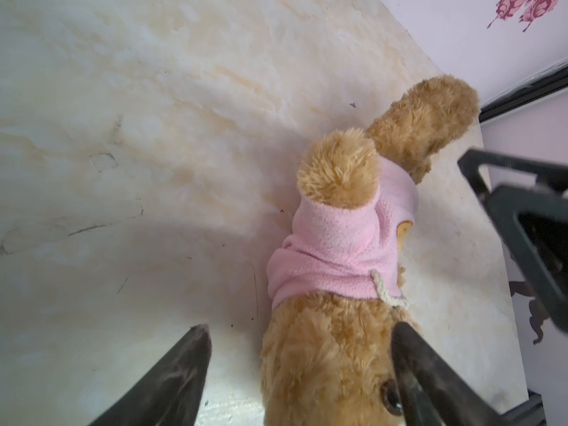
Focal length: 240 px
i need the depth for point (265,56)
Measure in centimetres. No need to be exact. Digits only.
27
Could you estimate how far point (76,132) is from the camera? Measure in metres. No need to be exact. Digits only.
0.17
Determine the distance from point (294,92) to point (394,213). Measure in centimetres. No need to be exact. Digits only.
19
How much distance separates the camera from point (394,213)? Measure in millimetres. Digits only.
172
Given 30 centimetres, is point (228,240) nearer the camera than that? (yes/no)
yes
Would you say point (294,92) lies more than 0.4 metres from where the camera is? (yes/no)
no
